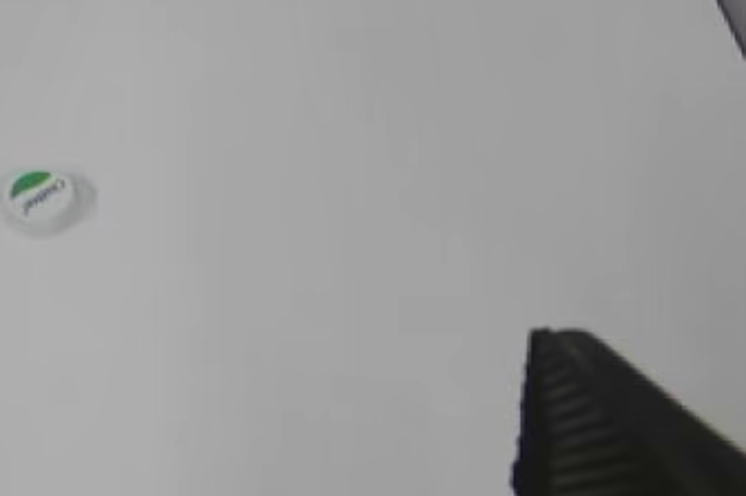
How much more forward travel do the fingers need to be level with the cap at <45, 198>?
32.9 cm
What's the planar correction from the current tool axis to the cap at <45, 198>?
left: 8.4 cm, then down: 12.5 cm
